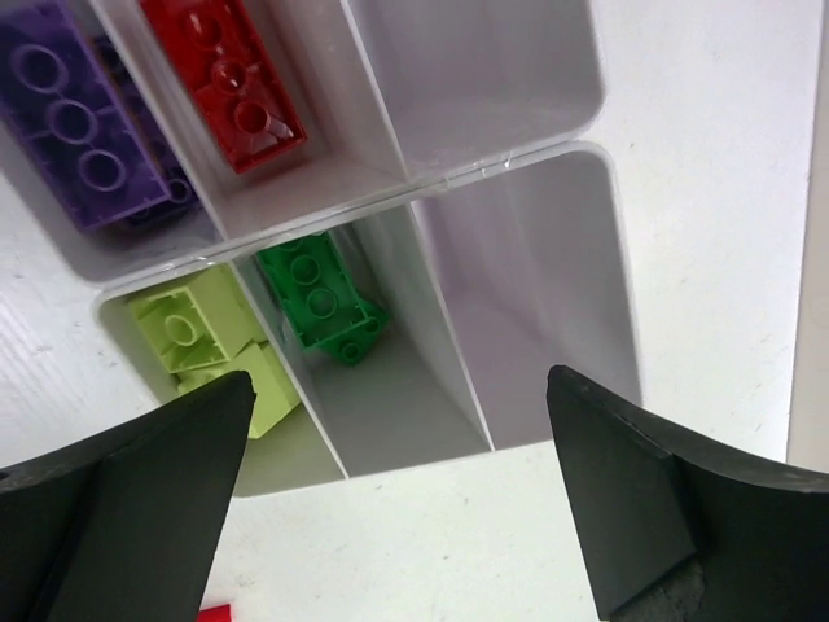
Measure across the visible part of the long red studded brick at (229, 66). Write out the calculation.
True size ≈ 3.2 cm
Opposite edges: (187, 90), (264, 48)
Size in pixels = √((264 - 187)² + (90 - 48)²) = 88 px
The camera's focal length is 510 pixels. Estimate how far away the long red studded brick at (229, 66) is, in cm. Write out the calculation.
Depth = focal length × true size / size in pixels = 510 × 3.2 / 88 = 18.5 cm
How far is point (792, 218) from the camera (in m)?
0.35
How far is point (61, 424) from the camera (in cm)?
23.3
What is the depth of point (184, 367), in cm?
19.0
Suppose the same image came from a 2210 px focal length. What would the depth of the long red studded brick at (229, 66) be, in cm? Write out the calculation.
Depth = focal length × true size / size in pixels = 2210 × 3.2 / 88 = 80.4 cm
